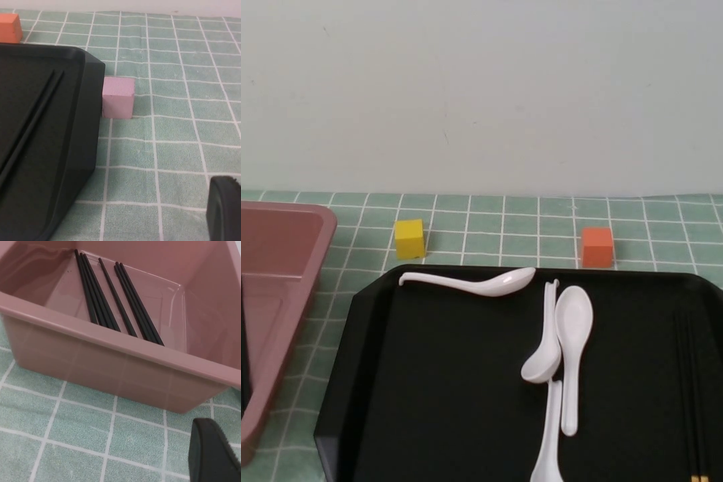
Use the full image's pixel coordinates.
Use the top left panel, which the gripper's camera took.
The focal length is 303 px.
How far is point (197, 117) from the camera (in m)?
0.354
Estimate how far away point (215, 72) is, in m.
0.432
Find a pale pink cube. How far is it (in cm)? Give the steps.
Location: (117, 98)
Endpoints: (117, 118), (119, 77)
Span in pixels = sqrt((119 - 117)^2 + (118 - 77)^2) = 41 px
Real span: about 4.8 cm
Distance from the camera = focal length * real span / span in pixels = 303 * 4.8 / 41 = 35.5 cm
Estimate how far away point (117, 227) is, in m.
0.247
